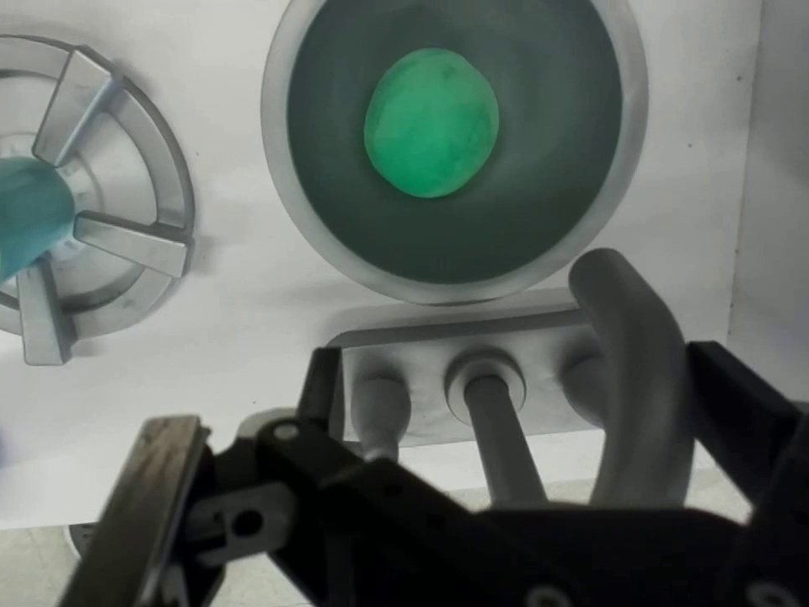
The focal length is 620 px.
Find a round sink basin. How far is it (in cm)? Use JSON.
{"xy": [626, 168], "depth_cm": 27.5}
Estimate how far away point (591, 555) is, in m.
0.086
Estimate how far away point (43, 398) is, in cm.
33.3
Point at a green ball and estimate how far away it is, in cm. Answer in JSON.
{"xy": [432, 121], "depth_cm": 29.0}
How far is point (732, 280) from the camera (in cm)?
30.3
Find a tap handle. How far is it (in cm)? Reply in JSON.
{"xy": [379, 409], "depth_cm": 29.3}
